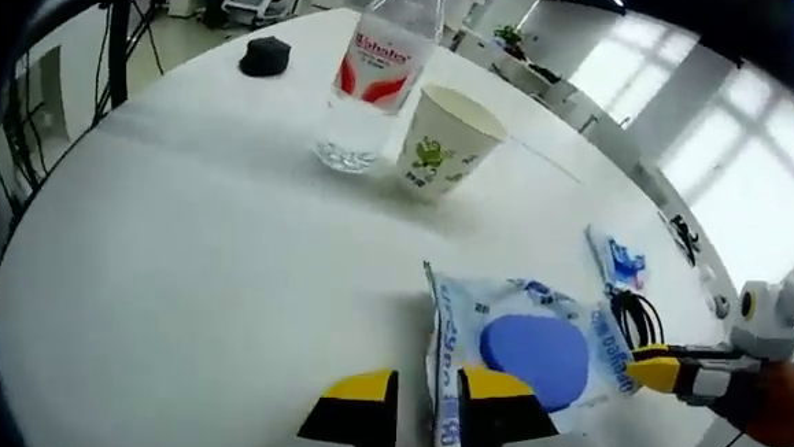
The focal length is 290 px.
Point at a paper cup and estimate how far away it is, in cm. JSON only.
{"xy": [446, 141], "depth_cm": 19.5}
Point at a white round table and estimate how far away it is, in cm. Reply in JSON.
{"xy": [185, 272], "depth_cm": 11.6}
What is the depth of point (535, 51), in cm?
492.7
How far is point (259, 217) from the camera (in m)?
0.160
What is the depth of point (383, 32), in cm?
13.9
